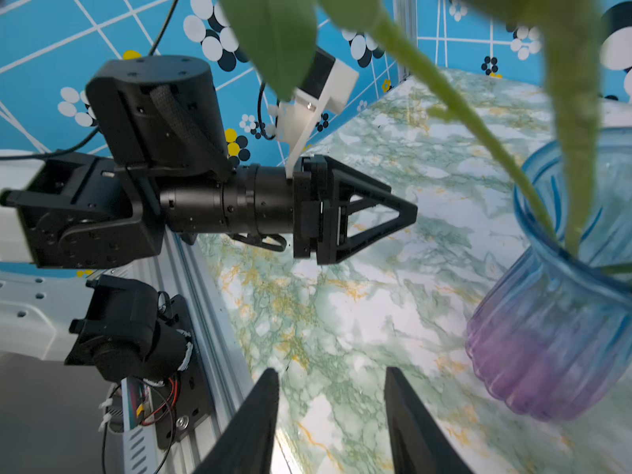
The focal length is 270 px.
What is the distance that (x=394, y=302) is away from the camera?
34.4 cm

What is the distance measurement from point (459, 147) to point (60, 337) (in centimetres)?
59.9

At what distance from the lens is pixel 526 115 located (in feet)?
1.54

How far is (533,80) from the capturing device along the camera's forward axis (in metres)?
0.51

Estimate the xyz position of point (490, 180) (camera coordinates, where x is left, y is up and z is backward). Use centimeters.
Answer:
(-27.8, 8.4, -41.1)

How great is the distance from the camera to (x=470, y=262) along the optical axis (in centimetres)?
34.4

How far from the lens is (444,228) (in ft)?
1.27

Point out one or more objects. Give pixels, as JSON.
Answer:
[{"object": "ribbed vase", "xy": [570, 328]}]

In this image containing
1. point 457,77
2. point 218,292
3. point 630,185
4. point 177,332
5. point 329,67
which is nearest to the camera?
point 630,185

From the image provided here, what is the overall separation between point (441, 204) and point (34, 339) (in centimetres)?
50.2

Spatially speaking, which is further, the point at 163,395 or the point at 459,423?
the point at 163,395

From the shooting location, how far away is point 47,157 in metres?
0.20

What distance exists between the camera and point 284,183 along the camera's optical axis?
21.1cm

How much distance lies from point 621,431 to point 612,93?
49.4 centimetres

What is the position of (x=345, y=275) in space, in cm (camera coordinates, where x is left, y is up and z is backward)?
(-4.6, -5.2, -38.9)

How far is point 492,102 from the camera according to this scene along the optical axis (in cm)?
52.2

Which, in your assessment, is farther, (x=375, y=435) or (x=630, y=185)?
(x=375, y=435)

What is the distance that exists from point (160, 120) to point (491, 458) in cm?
36.5
